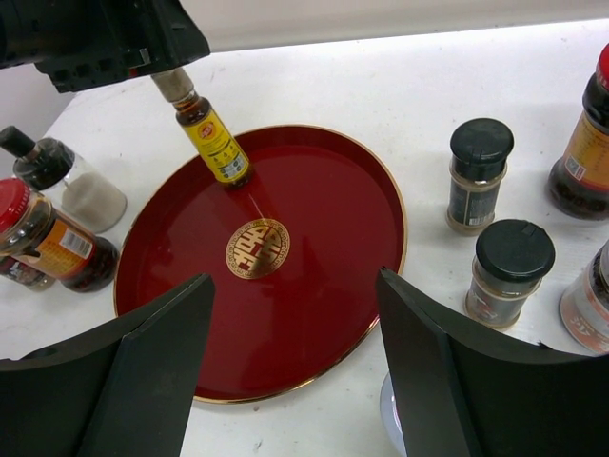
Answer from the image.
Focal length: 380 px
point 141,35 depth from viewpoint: 231mm
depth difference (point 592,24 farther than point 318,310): 94mm
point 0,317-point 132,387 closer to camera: point 132,387
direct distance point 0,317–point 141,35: 401mm
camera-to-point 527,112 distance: 385mm
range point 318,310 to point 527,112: 298mm
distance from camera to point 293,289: 348mm
